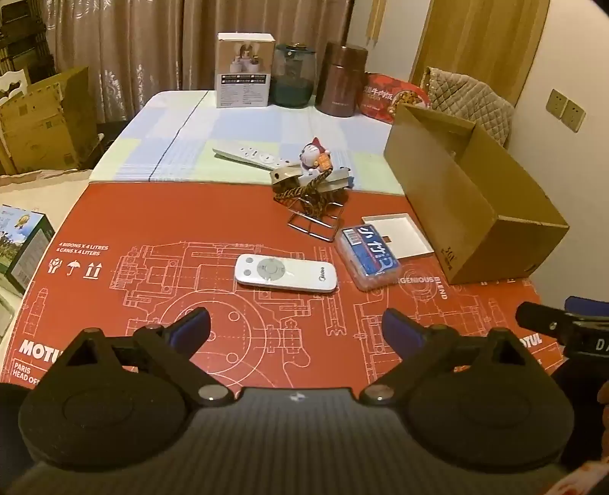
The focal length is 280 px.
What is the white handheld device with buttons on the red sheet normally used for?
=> Controlling an electronic device from afar
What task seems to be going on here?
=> A gripper seems to be about to handle the items on a table, though it isn't holding anything yet.
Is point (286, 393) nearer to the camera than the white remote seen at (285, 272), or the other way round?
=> point (286, 393)
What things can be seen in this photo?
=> A table holds remotes, an open cardboard box, a clear case with a blue label, a small figurine, a jar, a brown flask and some packaging, with a gripper in front.
